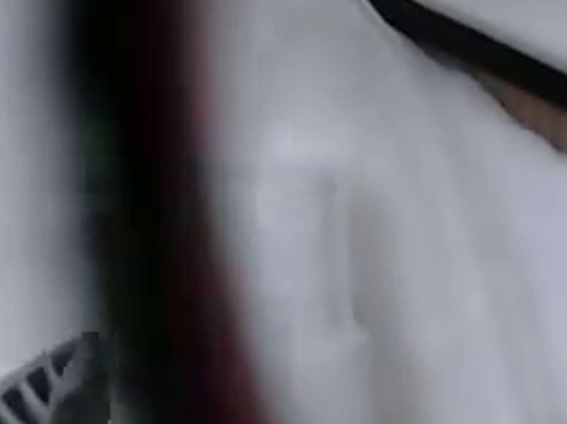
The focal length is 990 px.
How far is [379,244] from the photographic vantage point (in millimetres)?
148

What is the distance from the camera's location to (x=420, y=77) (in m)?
0.14

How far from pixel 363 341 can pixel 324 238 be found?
0.055ft

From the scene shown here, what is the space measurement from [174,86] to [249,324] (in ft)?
0.12

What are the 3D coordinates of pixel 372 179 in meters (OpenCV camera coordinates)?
(0.013, -0.005, 0.146)

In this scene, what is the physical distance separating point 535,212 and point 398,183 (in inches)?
0.76

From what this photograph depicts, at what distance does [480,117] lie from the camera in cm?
14.3

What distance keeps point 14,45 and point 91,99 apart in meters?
0.01

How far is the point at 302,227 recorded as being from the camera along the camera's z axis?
0.15 meters

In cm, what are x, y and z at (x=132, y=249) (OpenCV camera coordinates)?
(-2.3, 0.6, 15.1)

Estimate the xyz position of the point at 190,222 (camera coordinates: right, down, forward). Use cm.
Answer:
(-1.4, 0.2, 14.9)

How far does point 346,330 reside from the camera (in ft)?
0.50

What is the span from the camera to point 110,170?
14.9cm

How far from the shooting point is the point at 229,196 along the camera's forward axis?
14.8 centimetres

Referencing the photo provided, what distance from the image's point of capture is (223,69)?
144mm

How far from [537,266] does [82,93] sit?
0.07 meters

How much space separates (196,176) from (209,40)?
20 mm

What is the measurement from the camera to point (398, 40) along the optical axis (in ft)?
0.47
